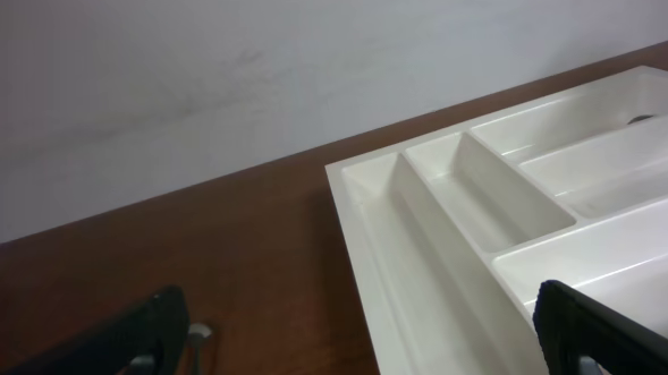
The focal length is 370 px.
1. distance gripper fingertips→the tray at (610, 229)? I need it in cm.
25.7
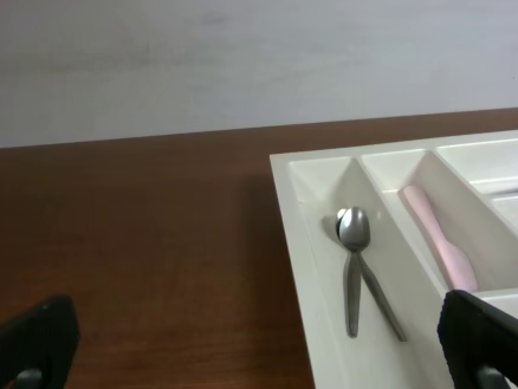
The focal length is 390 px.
2. distance gripper fingertips→the spoon at (353, 227)? I need it in cm.
27.8
